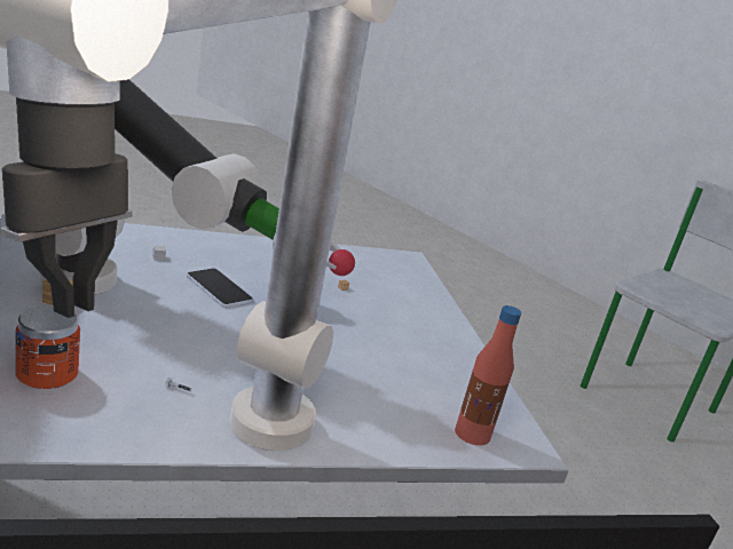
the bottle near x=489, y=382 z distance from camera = 1.133 metres
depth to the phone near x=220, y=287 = 1.478 metres
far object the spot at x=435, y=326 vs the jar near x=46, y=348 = The spot at x=435, y=326
